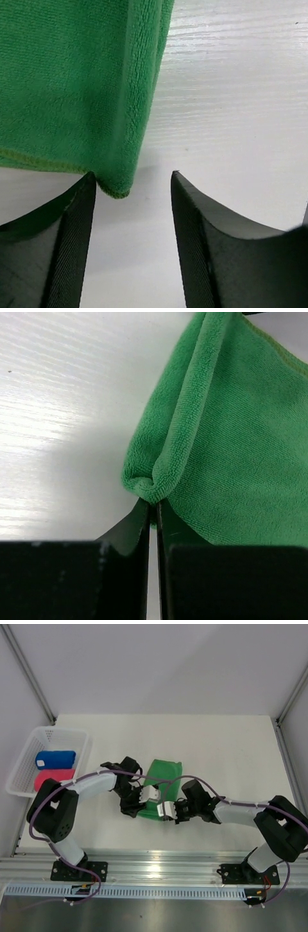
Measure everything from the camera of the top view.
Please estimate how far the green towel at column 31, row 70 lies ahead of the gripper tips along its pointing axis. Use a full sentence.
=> Moving straight along its axis, the tool tip reaches the level of the green towel at column 31, row 70 after 3.2 cm.
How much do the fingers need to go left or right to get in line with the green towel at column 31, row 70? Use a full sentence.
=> Laterally, the green towel at column 31, row 70 lies away from the gripper tips by 5.0 cm to the left.
